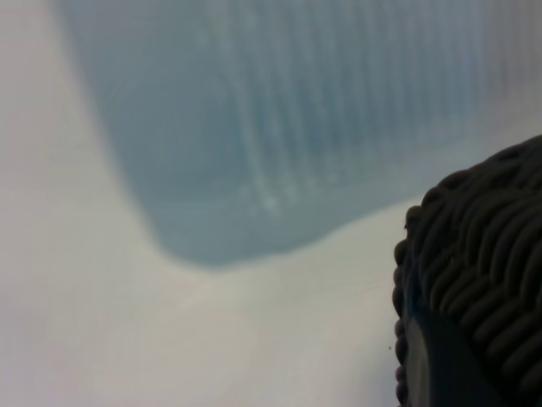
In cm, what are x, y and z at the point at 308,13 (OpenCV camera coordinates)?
(2.0, -10.2, 23.8)

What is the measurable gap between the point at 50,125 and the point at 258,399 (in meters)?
0.232

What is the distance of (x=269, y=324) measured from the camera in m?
0.308

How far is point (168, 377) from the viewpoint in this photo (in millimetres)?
291

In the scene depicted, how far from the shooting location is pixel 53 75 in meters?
0.202

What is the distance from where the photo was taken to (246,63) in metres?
0.233

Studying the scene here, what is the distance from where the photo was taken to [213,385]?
30.7 cm

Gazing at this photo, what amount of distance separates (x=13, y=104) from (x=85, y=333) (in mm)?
131

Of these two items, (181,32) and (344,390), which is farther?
(344,390)

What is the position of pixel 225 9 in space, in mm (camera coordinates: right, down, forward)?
(-22, -95, 217)

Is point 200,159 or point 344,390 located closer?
point 200,159

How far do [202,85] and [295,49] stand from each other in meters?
0.056

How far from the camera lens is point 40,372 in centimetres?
25.5

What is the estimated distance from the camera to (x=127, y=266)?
25.2cm

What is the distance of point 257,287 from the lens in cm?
29.3

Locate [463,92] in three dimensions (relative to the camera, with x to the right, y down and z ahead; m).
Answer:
(0.125, -0.072, 0.288)

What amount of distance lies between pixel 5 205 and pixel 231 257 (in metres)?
0.123

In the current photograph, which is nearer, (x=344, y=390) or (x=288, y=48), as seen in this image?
(x=288, y=48)

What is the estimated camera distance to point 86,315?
25.4 centimetres

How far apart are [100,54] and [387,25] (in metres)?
0.155
